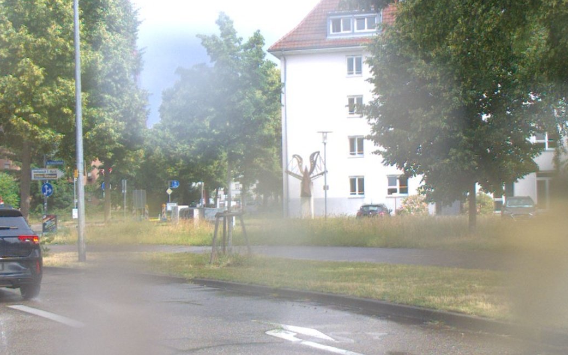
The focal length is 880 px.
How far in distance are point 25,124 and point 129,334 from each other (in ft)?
49.1

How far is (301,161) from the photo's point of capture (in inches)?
2363

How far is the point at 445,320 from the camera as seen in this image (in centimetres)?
1162

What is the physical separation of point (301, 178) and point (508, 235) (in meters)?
35.9

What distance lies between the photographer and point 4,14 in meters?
24.1

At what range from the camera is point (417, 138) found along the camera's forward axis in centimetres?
2503

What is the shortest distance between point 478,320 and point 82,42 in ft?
69.1

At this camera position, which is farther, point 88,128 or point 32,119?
point 88,128

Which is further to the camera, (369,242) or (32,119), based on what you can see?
(369,242)

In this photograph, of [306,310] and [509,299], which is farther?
[306,310]

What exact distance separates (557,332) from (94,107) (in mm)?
21090

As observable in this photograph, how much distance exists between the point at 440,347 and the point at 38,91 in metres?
17.8

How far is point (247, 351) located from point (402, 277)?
7674mm

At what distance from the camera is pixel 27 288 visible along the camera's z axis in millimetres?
14093

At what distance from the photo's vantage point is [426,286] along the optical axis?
1467 centimetres

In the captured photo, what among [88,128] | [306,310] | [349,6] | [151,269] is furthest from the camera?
[88,128]

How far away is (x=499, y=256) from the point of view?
20.9m

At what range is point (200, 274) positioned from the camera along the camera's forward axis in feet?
59.4

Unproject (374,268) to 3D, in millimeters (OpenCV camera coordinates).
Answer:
(1951, 1877, 19046)

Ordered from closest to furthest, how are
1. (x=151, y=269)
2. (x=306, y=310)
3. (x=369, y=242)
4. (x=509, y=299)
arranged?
(x=509, y=299)
(x=306, y=310)
(x=151, y=269)
(x=369, y=242)

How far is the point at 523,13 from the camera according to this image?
48.0ft

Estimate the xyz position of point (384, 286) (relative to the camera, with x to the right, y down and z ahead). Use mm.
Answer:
(1691, 1752, 14874)

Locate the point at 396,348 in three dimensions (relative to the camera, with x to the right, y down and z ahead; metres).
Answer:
(1.21, 1.75, 9.44)
